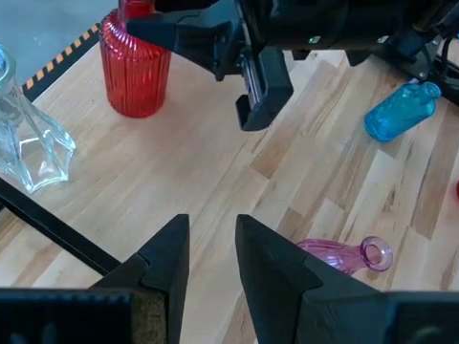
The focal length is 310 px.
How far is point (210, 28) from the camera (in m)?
0.209
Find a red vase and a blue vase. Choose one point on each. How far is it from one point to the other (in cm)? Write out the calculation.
Red vase: pixel (136, 61), depth ~ 24.5 cm
Blue vase: pixel (408, 106), depth ~ 47.7 cm
Difference in the image plane ~ 38.5 cm
Depth difference = 47.7 - 24.5 = 23.2 cm
Total distance = sqrt(difference in the image plane**2 + depth difference**2) = sqrt(38.5**2 + 23.2**2) = 44.9 cm
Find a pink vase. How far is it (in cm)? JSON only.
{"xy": [349, 258], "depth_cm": 33.0}
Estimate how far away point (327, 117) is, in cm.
54.4
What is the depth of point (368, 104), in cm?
57.1
